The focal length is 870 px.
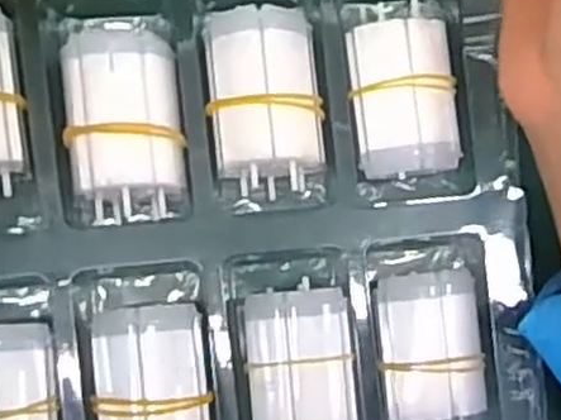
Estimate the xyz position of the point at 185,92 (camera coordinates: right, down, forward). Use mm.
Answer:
(-33, -42, 331)

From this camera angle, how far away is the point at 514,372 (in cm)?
32.0

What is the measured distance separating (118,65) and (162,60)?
0.67 inches

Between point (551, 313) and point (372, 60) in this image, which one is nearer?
point (551, 313)

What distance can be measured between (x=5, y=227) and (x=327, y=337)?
132 millimetres

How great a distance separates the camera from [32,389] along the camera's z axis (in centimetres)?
31.1

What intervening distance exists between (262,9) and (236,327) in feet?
0.374

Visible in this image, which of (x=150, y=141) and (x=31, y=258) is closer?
(x=150, y=141)

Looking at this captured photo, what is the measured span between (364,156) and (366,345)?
0.231 feet

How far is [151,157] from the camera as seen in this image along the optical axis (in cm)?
31.5

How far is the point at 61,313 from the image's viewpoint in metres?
0.321

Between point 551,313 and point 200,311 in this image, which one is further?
point 200,311

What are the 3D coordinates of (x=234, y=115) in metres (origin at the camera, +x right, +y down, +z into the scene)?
(-0.015, -0.033, 0.320)

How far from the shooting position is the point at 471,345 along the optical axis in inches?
12.50

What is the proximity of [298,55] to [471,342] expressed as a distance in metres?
0.123

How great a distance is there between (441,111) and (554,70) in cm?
5.4

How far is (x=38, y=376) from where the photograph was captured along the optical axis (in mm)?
313

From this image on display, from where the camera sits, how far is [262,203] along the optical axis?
346 millimetres

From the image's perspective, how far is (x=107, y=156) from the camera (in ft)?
1.030

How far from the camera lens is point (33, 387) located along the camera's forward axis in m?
0.311

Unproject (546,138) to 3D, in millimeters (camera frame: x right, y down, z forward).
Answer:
(90, -24, 291)
